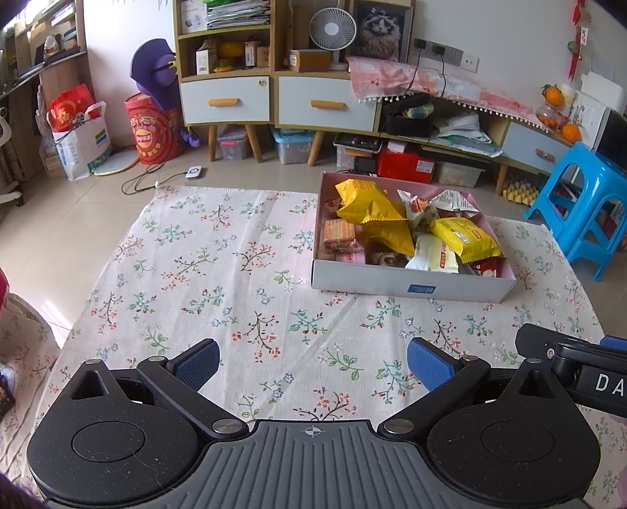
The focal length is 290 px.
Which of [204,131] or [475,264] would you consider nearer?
[475,264]

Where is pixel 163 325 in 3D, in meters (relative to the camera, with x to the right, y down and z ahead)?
(-0.171, 0.062, 0.295)

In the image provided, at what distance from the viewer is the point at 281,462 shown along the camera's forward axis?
49mm

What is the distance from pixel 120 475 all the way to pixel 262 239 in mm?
370

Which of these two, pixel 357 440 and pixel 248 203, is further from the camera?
pixel 248 203

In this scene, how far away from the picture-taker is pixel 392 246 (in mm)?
349

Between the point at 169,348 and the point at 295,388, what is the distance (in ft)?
0.46

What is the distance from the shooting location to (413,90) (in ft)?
2.87

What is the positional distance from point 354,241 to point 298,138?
0.95 metres

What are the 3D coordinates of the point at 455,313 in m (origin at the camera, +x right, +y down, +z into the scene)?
(0.169, 0.051, 0.321)

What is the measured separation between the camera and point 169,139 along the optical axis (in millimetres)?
1163

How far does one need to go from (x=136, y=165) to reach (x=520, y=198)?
1908 millimetres

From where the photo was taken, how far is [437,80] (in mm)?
861

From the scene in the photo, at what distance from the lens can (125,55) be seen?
0.96 m

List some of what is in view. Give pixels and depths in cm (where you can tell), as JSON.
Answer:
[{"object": "shallow box", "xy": [412, 284], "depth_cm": 31.4}, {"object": "blue stool", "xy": [588, 219]}, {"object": "flowered cloth", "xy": [220, 266], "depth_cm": 36.0}]

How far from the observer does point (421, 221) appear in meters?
0.37

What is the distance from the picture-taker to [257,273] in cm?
35.6

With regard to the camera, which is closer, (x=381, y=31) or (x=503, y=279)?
(x=503, y=279)
